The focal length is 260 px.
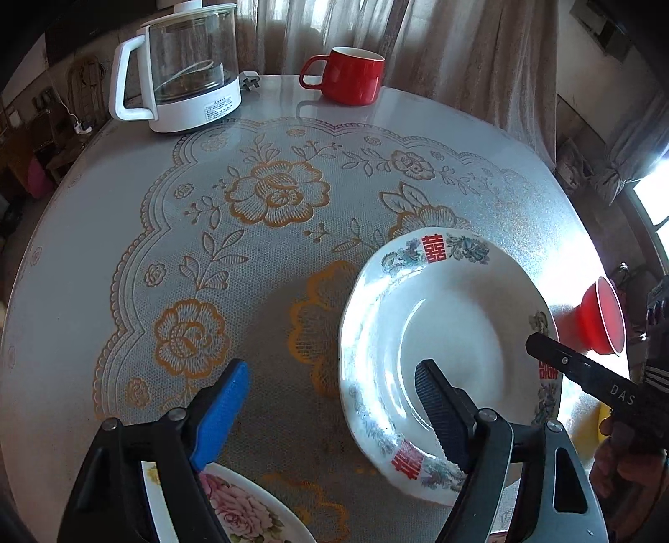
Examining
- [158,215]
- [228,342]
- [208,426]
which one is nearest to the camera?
[208,426]

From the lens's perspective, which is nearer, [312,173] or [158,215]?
[158,215]

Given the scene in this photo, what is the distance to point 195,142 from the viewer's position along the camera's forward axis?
0.231 metres

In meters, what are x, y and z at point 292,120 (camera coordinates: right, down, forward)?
(-0.050, -0.217, 0.269)

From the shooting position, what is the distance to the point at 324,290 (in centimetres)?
18.1

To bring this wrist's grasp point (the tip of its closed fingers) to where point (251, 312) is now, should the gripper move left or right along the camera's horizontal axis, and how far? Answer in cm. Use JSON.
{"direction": "left", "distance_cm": 5.4}

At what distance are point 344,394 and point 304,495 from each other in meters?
0.079

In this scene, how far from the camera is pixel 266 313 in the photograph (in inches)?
6.59

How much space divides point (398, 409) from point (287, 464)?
0.254 ft

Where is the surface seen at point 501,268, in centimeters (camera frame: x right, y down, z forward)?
(14.3, -2.0, 18.3)

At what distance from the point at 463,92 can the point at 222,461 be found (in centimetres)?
170.8

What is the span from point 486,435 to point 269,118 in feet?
1.172

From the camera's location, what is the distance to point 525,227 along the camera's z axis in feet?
0.874

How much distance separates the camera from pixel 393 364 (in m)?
0.156

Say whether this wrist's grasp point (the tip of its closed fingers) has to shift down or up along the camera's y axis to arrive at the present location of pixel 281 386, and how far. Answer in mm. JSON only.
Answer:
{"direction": "down", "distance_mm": 24}

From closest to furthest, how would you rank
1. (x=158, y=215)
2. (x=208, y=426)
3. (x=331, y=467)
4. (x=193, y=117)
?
(x=208, y=426), (x=331, y=467), (x=158, y=215), (x=193, y=117)

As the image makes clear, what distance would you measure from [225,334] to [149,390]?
0.070 metres

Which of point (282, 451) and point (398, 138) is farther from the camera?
point (398, 138)

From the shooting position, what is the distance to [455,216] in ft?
0.787

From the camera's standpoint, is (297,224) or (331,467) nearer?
(331,467)

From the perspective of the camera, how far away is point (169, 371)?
0.455ft

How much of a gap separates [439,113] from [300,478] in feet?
1.826

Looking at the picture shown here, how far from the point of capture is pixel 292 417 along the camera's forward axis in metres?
0.143

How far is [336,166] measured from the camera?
24.0 cm

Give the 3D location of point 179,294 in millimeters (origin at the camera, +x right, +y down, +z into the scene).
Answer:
(-109, 2, 161)

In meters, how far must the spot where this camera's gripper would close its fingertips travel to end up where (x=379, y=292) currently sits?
0.050

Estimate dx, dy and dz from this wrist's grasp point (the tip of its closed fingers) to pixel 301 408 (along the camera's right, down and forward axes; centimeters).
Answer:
(-1.9, 3.7, 1.6)
